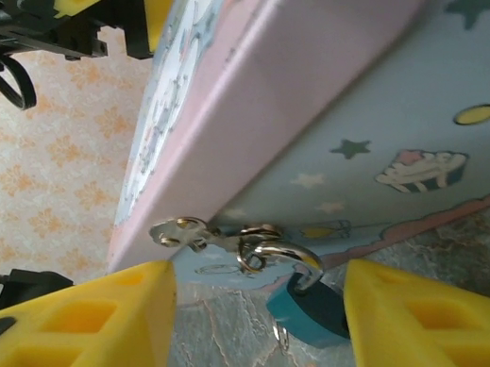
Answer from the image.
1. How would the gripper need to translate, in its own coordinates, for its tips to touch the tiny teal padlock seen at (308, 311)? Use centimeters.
Estimate: 1 centimetre to the right, 2 centimetres down and 1 centimetre forward.
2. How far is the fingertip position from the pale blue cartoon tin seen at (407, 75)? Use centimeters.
Approximately 6 centimetres.
